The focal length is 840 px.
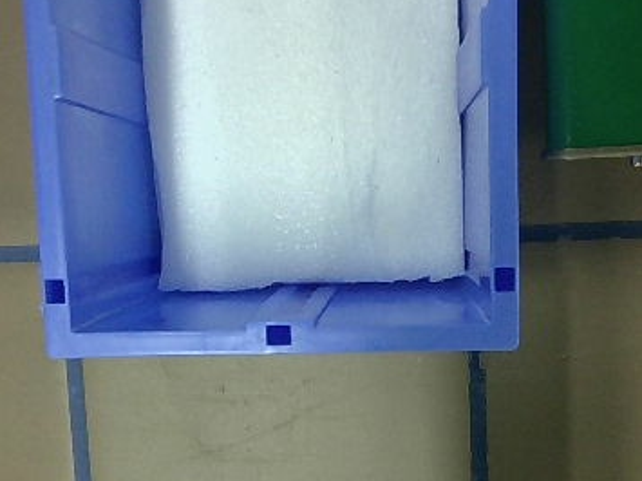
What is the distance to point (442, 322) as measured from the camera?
13.78 inches

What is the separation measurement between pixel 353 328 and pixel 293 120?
0.147 metres

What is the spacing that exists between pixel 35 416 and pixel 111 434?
0.047 meters

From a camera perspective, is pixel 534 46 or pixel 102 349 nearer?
pixel 102 349

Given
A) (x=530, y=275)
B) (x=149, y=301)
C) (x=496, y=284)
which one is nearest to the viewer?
(x=496, y=284)

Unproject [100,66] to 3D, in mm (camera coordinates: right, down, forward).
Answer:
(-103, -81, 403)

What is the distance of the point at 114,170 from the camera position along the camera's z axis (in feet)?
1.369

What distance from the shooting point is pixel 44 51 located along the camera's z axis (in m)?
0.355

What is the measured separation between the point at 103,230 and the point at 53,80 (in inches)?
3.02

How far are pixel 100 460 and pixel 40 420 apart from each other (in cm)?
4.3

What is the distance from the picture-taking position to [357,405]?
0.490 meters

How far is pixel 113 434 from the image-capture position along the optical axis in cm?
50.3

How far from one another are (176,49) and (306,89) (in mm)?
72

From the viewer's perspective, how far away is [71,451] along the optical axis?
1.660 feet

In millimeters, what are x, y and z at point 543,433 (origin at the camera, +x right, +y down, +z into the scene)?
(131, 113, 482)

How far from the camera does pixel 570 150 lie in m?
0.404

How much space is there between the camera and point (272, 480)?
0.497 meters

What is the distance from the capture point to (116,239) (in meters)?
0.416

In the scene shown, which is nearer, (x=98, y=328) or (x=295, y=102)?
(x=98, y=328)

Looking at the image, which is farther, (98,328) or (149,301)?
(149,301)

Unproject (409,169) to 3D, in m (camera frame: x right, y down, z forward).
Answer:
(0.047, -0.038, 0.448)

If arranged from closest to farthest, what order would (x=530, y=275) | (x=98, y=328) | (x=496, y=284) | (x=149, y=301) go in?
1. (x=496, y=284)
2. (x=98, y=328)
3. (x=149, y=301)
4. (x=530, y=275)

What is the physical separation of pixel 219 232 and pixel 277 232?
0.031 m
